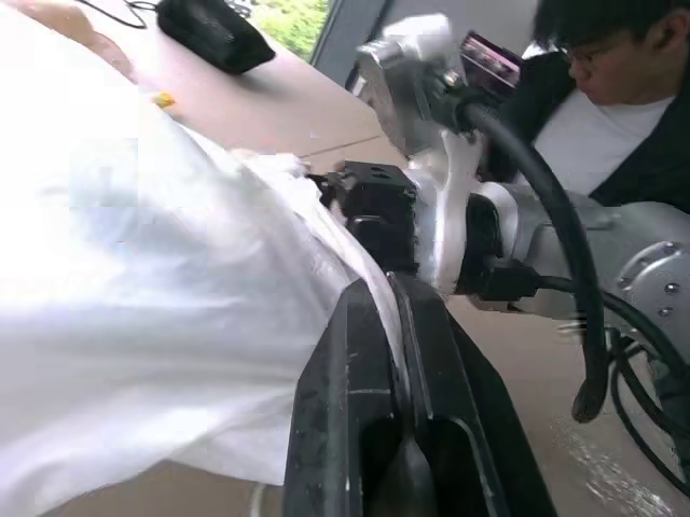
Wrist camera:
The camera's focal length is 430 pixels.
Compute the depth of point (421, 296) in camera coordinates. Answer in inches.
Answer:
3.0 in
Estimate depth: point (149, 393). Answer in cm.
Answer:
8.9 cm
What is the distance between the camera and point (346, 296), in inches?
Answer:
3.1 in
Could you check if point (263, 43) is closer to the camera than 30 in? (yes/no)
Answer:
yes
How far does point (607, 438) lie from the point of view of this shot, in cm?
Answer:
27.5 cm
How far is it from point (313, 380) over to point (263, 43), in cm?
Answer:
50.7 cm
